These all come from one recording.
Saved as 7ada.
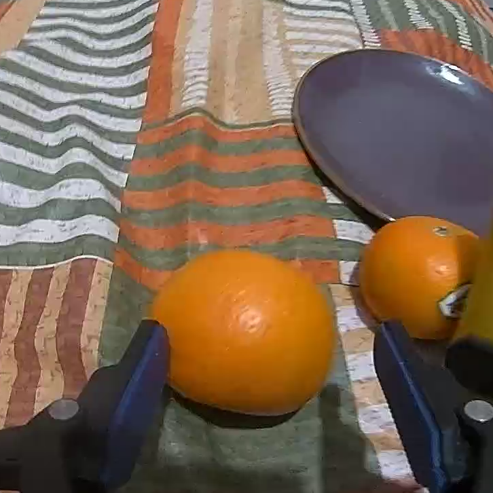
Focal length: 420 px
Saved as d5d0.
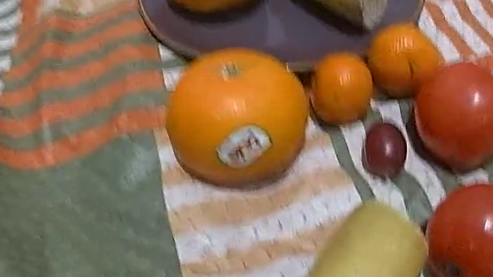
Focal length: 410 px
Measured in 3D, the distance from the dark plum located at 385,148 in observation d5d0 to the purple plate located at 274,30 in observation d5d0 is 4.4 in.
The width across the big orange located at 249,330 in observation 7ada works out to 2.5 in.
